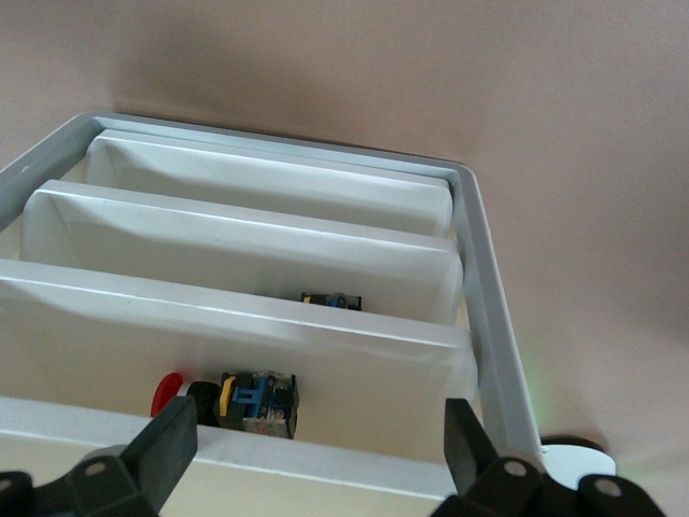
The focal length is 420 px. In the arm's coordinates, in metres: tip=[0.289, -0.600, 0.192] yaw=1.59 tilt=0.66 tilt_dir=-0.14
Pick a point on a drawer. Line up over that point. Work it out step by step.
Drawer: at (270, 458)
Where the gripper would land: (321, 420)
Offset right in the image ≈ -0.016 m
Offset up in the image ≈ 0.000 m
Image right, in the arm's axes = (cos(yaw), sin(yaw)) = (cos(1.59), sin(1.59)) = (-0.019, 1.000)
Image up, in the arm's axes = (-sin(yaw), cos(yaw)) = (-1.000, -0.019)
Move = offset right × image right + offset up × image up = -0.016 × (-0.019, 1.000) + 0.000 × (-1.000, -0.019) = (0.000, -0.016) m
Goal = tip + move = (0.289, -0.600) + (0.000, -0.016) = (0.289, -0.616) m
Length of the move = √(0.000² + (-0.016)²) = 0.016 m
Already lined up (within 0.02 m)? 0.016 < 0.02, so yes
